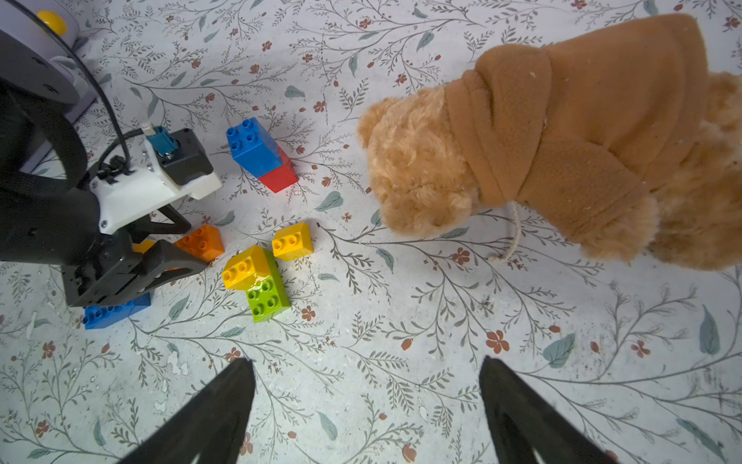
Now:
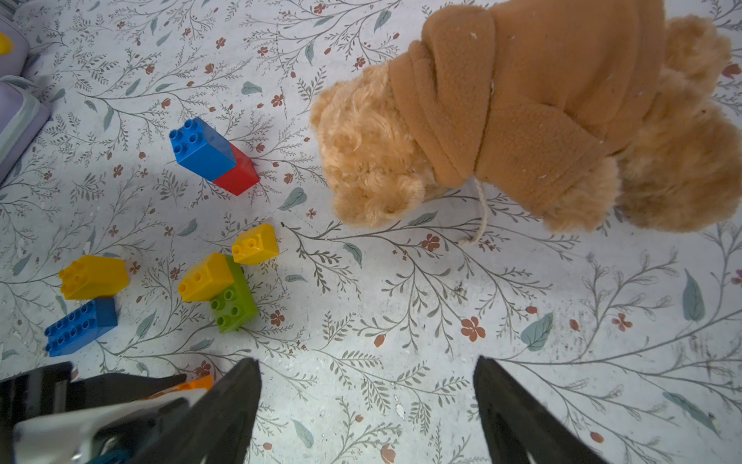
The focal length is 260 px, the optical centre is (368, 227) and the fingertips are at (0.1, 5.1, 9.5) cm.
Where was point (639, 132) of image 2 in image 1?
[674, 175]
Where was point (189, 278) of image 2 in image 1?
[235, 267]
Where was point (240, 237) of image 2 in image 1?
[279, 233]
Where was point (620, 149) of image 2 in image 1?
[654, 188]
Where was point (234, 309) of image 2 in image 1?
[271, 300]
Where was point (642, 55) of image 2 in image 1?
[685, 108]
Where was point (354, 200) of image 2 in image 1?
[405, 211]
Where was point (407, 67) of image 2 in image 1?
[465, 95]
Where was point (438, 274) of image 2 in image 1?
[466, 286]
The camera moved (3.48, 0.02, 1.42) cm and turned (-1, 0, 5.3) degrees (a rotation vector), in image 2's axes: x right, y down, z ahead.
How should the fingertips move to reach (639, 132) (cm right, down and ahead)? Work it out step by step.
Match in image 1: (674, 175)
Lens distortion: small
Without the rotation = (674, 175) rotated by (1, 0, -5.3) degrees = (669, 142)
Shift in x = 669 - 639 = 30 px
Pixels from centre = 669 - 368 = 301 px
Depth = (focal length * move right - pixels from centre * move ahead) / shift = (260 * 3.48 - 301 * 1.42) / 30 = (904.8 - 427.42) / 30 = 477.38 / 30 = 15.9 cm
Right of the camera: about 16.7 cm
Down from the camera: about -5.5 cm
Offset = (right, down, depth) - fingertips = (16.7, -5.5, 15.9) - (0.1, 5.1, 9.5) = (16.6, -10.6, 6.4) cm
Between the fingers? no
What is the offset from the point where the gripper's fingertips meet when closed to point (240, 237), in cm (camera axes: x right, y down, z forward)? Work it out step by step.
Match in image 1: (279, 233)
Lens distortion: small
Without the rotation = (279, 233) rotated by (1, 0, -5.3) degrees = (280, 237)
Shift in x = 280 - 240 = 40 px
Pixels from centre = 280 - 368 = -88 px
Depth = (focal length * move right - pixels from centre * move ahead) / shift = (260 * 3.48 - (-88) * 1.42) / 40 = (904.8 - (-124.96)) / 40 = 1029.76 / 40 = 25.7 cm
Right of the camera = (x - centre x) * depth / focal length = (240 - 368) * 25.7 / 260 = -12.7 cm
Down from the camera = (y - centre y) * depth / focal length = (237 - 227) * 25.7 / 260 = 1.0 cm
Offset = (right, down, depth) - fingertips = (-12.7, 1.0, 25.7) - (0.1, 5.1, 9.5) = (-12.8, -4.1, 16.2) cm
Between the fingers? no
